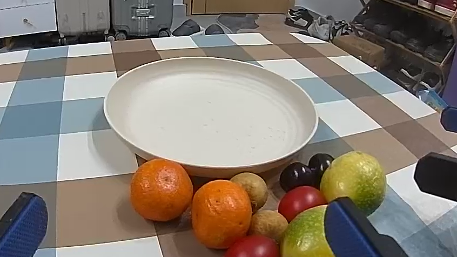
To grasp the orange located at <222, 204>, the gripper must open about 3.4 centimeters.
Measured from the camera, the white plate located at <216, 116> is 32.3 centimeters away.
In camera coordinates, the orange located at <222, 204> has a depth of 17.8 centimeters.
